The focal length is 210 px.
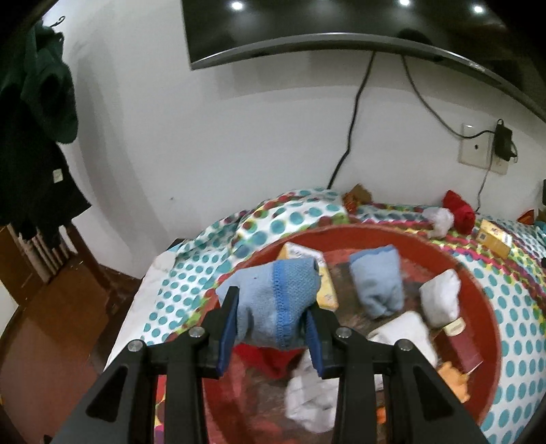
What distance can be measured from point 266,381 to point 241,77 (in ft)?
1.60

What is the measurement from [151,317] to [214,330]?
0.45 metres

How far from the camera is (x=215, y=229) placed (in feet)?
1.69

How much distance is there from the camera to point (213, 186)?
51.6cm

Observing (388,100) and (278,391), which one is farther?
(388,100)

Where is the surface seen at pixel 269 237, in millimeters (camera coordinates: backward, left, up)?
(-328, 0, -3)

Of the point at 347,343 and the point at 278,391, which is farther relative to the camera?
the point at 278,391

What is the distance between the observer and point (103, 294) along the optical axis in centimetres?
75.0

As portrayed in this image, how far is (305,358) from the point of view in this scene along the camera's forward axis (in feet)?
0.51

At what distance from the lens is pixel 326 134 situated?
0.36 m

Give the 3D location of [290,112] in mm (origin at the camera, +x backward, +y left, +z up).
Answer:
(-358, -41, 239)

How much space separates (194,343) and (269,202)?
1.169 feet

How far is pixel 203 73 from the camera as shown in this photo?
1.108 ft

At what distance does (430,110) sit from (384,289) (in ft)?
1.17

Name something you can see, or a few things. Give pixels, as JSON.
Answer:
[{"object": "round red basin", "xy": [491, 318]}]

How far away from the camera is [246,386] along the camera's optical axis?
0.16 m

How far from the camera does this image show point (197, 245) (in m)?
0.53
